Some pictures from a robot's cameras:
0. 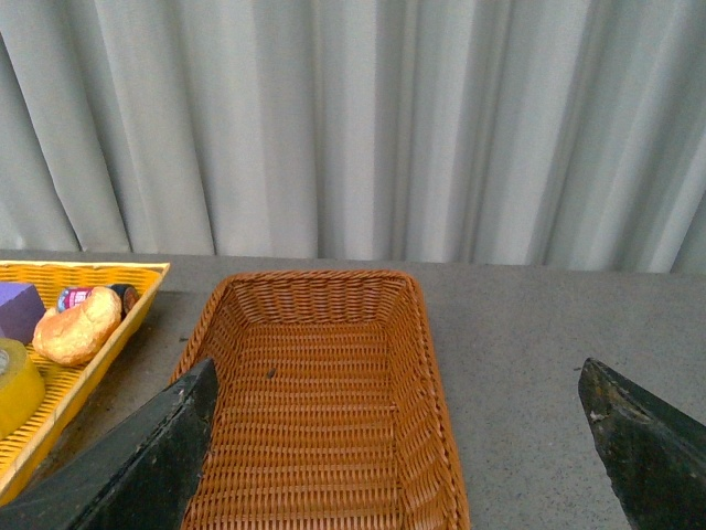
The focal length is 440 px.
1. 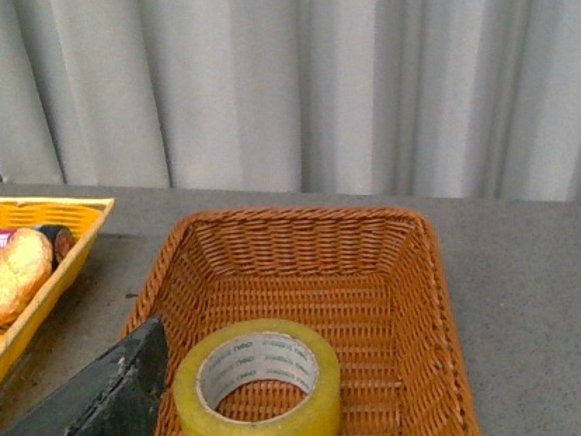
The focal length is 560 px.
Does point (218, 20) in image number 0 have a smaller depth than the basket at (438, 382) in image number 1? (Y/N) N
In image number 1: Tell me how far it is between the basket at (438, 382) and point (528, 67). 16.8 inches
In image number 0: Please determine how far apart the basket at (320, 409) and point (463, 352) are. 7.6 inches
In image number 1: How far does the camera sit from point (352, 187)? 28.4 inches
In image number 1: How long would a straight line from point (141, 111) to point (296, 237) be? 10.9 inches
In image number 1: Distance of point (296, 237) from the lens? 21.4 inches
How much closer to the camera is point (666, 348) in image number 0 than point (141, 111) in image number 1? 6.2 inches
